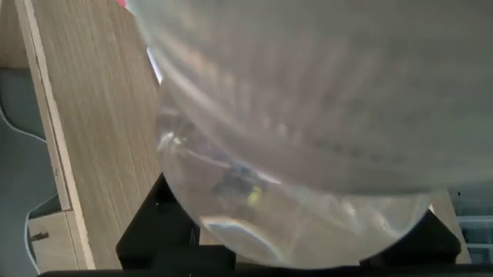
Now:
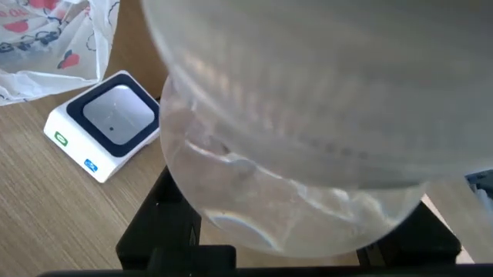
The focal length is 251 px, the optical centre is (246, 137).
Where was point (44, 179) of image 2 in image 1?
[126, 80]
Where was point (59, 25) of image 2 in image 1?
out of view
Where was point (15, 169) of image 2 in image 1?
[111, 62]
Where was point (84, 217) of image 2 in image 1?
[141, 124]
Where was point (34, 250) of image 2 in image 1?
[98, 126]
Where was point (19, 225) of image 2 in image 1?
[97, 102]
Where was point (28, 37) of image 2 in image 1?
out of view
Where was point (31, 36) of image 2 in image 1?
out of view
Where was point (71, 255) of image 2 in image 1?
[120, 146]
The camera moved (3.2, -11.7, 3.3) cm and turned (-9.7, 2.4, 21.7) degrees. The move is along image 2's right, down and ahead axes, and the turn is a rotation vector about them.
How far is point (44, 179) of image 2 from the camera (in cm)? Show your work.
Match in image 1: (126, 80)
Lens distortion: small
Without the rotation = (126, 80) rotated by (9.7, -2.4, -21.7) degrees = (86, 87)
Shift in y = 87 − 179 = -92 px
Pixels from centre = 87 − 137 = -50 px
Depth = (focal length × move down − pixels from centre × move ahead) ÷ shift = (251 × (-11.7) − (-50) × 3.3) ÷ (-92) = (-2936.7 − (-165)) ÷ (-92) = -2771.7 ÷ (-92) = 30.1 cm
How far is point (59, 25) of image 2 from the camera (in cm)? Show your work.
Match in image 1: out of view, so can't triangulate
Estimated depth ≈ 37.3 cm
